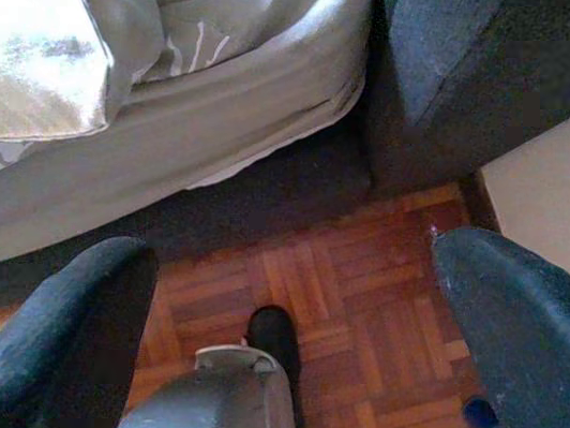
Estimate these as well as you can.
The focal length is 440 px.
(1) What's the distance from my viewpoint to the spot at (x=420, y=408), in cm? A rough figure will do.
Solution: 64
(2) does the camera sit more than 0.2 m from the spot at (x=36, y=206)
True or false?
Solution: True
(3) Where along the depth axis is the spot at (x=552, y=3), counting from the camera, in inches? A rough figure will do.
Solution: 7
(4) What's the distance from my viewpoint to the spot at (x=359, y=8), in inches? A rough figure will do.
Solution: 10
